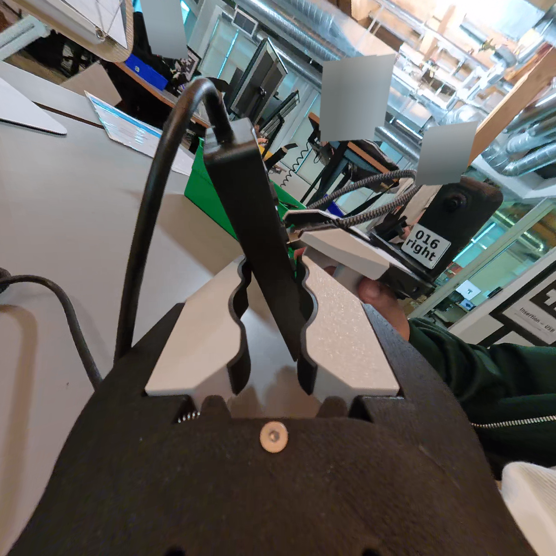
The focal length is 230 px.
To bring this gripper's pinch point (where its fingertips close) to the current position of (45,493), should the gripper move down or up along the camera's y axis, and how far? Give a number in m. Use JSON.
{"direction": "down", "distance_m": 0.056}

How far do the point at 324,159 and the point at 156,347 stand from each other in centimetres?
230.9

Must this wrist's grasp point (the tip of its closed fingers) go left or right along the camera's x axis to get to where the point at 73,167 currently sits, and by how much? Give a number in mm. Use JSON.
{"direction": "left", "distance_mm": 256}

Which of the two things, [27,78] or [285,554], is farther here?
[27,78]

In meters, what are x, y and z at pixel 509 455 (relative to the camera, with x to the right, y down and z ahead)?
(0.248, 0.190, 0.250)

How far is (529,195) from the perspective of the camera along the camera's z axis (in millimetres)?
3315

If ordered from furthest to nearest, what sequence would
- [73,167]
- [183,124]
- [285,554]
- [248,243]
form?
[73,167] → [248,243] → [183,124] → [285,554]

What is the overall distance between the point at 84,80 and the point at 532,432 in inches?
123.50

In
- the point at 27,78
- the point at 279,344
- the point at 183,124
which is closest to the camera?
the point at 183,124

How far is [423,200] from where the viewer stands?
2334mm

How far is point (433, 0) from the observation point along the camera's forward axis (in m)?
3.003

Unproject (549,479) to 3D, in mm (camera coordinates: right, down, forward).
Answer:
(204, 152, 176)

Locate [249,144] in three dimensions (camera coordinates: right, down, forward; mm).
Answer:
(-10, -45, 79)

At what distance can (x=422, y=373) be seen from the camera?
0.068m

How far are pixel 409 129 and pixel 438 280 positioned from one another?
3195 mm

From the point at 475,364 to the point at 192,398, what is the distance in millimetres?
377

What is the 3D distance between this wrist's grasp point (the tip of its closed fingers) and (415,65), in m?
5.249

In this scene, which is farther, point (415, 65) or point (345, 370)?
point (415, 65)

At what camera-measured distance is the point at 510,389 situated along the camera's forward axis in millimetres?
299

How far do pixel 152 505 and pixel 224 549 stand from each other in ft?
0.048

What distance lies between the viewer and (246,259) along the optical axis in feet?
0.409

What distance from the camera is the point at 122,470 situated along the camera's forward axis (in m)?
0.045

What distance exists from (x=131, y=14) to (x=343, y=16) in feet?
17.047

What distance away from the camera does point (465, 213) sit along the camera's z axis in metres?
0.197

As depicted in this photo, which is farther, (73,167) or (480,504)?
(73,167)

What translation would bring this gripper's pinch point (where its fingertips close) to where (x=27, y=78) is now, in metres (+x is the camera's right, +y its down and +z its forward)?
(-0.455, -0.348, 0.270)

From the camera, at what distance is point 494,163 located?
3190mm
